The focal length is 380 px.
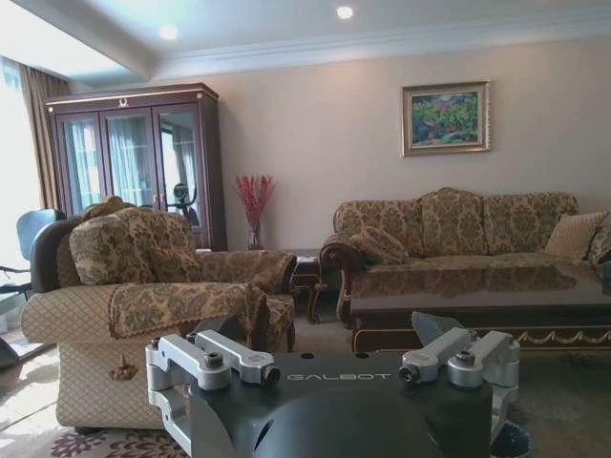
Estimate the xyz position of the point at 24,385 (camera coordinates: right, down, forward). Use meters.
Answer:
(-1.626, 0.871, 2.145)

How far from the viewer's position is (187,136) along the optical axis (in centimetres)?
343.5

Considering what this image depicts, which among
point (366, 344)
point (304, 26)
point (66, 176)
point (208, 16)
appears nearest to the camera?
point (366, 344)

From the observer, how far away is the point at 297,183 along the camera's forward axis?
3.733m

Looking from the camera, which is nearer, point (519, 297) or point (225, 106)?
point (519, 297)

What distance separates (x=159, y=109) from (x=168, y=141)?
291 millimetres

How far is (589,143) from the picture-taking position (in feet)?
11.099

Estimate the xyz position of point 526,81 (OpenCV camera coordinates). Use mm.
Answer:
(2005, -1401, 3407)

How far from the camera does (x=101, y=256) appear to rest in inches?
60.96

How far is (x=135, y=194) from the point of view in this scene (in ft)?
11.702

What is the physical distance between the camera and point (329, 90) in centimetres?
361.8

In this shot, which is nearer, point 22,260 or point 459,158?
point 22,260

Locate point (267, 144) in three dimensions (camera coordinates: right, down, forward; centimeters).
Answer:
(-39.0, -89.3, 373.0)

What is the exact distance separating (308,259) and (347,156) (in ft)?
4.080

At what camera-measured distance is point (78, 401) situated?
62.65 inches

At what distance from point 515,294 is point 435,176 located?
2039mm

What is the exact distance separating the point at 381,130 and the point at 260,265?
201.1cm

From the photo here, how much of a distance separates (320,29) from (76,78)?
2.502m

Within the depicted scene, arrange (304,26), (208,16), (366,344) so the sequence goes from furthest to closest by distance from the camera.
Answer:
(304,26) → (208,16) → (366,344)

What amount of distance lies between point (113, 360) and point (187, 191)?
2.200m

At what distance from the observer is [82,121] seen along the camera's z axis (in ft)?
11.413

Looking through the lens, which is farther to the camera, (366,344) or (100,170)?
(100,170)

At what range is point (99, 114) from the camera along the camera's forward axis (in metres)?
3.432
